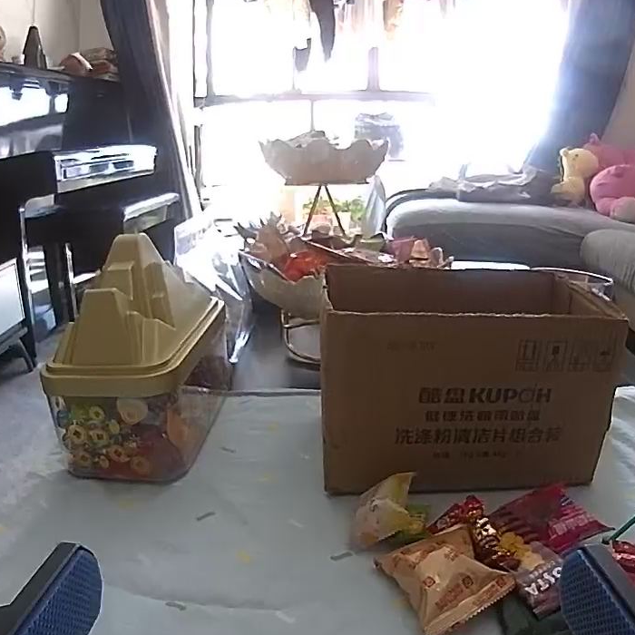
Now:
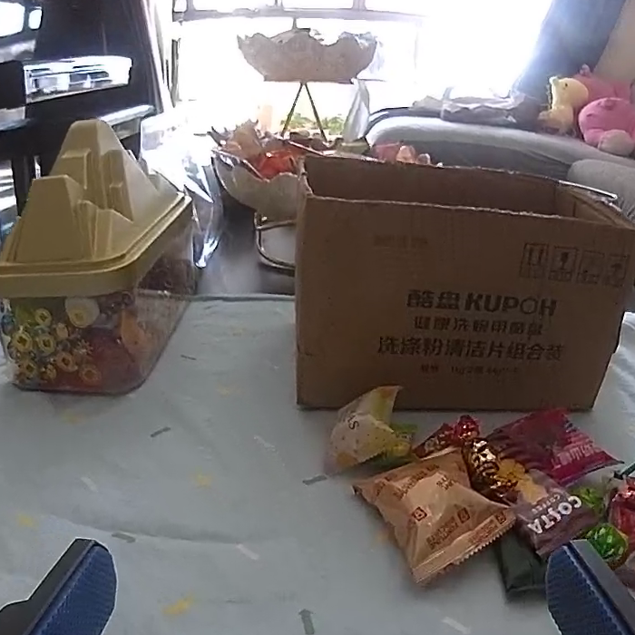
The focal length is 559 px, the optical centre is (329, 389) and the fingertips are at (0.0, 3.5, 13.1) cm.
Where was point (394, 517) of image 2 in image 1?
[408, 585]
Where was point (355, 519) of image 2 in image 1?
[375, 588]
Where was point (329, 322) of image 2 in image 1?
[351, 418]
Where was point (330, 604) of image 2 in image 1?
out of view
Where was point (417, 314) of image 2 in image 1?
[428, 408]
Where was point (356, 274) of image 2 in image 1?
[374, 377]
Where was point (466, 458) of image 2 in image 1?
[471, 533]
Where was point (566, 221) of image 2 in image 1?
[555, 318]
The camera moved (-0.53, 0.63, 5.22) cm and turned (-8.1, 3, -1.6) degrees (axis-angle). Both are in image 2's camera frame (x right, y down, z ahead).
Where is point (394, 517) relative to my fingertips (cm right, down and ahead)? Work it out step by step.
Same point in image 1: (408, 585)
Lens distortion: too large to triangulate
Depth ≈ 28.1 cm
Right of the camera ≈ 3.3 cm
Down from the camera ≈ 6.6 cm
Offset = (right, down, depth) - fingertips = (3.3, 6.6, 28.1) - (0.0, 3.5, 13.1) = (3.3, 3.1, 15.0) cm
Between the fingers? no
